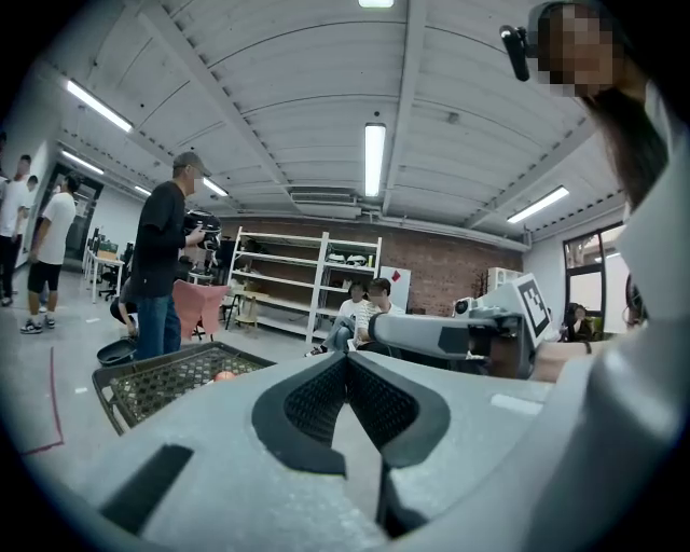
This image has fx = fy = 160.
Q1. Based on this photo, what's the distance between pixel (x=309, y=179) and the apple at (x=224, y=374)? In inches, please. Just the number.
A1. 127.0

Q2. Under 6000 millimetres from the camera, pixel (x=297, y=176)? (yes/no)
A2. Yes.

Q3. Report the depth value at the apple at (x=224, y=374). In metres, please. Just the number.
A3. 0.388

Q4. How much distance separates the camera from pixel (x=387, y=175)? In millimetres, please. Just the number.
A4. 2384

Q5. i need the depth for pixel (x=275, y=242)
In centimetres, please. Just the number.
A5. 358.1

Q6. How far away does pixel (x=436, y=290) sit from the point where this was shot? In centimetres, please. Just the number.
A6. 330.4

